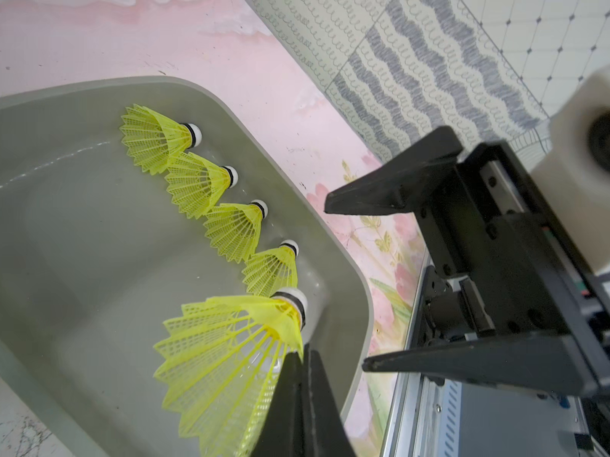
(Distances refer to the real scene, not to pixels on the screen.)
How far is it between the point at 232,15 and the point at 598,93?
0.591 meters

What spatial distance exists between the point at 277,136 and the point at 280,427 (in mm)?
411

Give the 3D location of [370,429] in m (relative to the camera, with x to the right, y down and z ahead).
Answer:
(0.078, 0.226, 0.314)

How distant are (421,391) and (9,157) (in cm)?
52.2

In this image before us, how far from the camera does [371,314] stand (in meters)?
0.298

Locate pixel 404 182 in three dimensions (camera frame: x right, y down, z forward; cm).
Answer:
(5.9, -2.6, 15.5)

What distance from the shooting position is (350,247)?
1.379 feet

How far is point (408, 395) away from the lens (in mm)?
367

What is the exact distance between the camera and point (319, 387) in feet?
0.250

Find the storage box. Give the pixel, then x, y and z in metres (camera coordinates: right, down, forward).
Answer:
(38, 218), at (-0.222, -0.008, 0.210)

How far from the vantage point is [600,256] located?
4.45 inches

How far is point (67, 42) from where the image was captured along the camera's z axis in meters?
0.284

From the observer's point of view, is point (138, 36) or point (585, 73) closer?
point (138, 36)

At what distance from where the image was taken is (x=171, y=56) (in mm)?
364

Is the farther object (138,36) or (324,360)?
(138,36)

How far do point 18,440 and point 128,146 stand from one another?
236 millimetres

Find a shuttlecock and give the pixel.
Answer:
(225, 355)

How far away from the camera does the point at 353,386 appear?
0.818 feet
